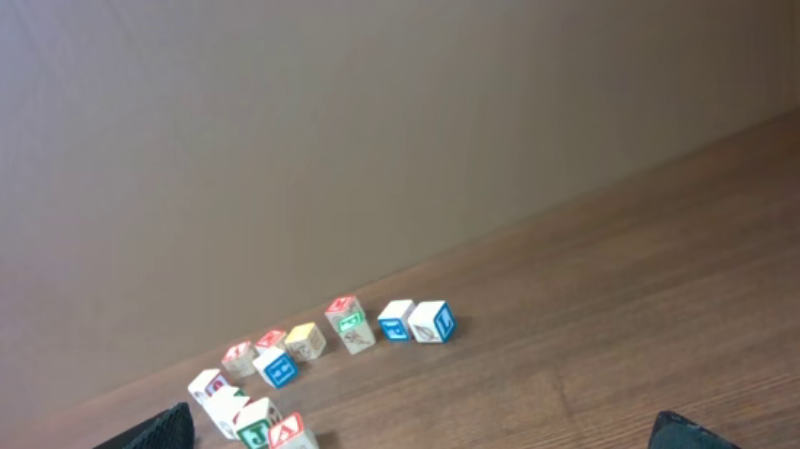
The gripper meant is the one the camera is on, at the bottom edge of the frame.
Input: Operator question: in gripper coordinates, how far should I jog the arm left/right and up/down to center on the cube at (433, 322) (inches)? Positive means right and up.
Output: 0.4, -6.5
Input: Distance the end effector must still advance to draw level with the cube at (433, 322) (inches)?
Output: 12.1
